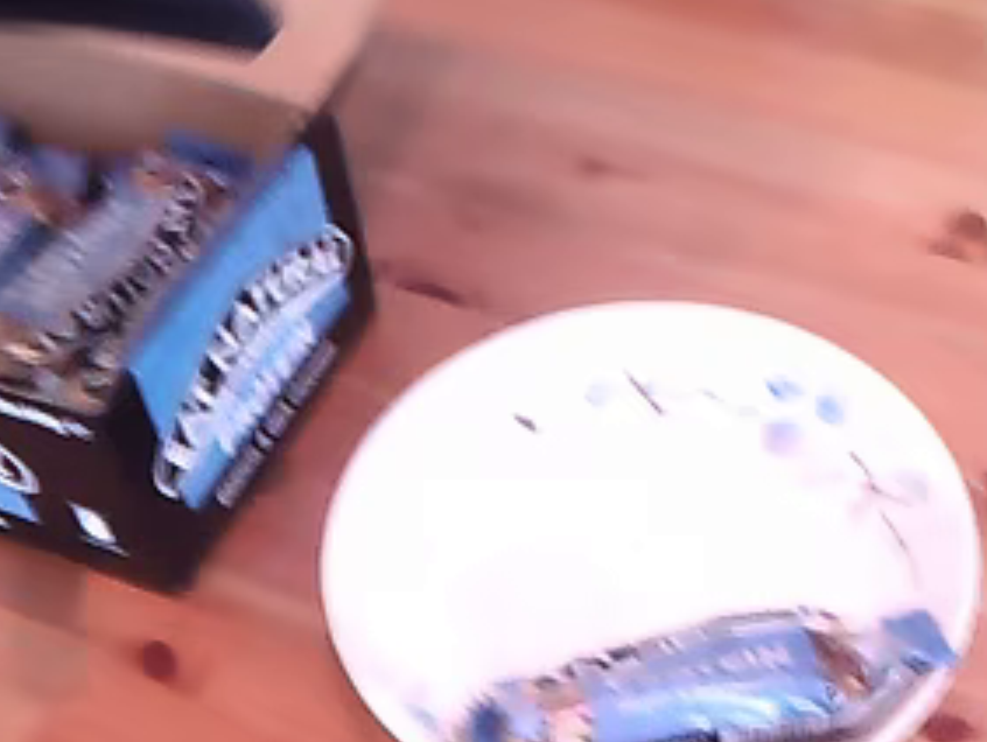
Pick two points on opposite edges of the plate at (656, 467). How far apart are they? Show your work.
Actual size ≈ 19.4 cm
Opposite edges: (323, 568), (978, 568)
Size in pixels = 978 - 323 = 655 px
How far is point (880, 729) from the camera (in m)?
0.429
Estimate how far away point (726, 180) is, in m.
0.621
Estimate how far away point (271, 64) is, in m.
0.522
